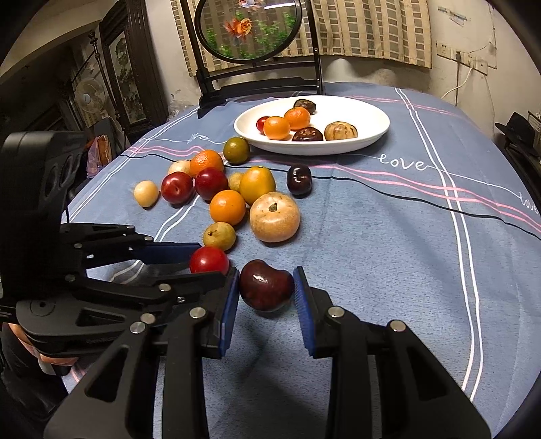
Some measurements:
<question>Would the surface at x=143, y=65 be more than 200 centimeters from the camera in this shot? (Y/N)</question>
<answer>N</answer>
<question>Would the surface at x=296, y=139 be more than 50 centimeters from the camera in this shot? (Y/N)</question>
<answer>N</answer>
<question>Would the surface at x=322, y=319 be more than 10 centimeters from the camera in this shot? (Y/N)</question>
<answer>N</answer>
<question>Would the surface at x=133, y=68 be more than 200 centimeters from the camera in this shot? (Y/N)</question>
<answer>N</answer>
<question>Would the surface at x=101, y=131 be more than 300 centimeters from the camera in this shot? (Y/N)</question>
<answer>N</answer>
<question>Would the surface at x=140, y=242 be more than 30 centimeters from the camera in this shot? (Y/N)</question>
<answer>N</answer>
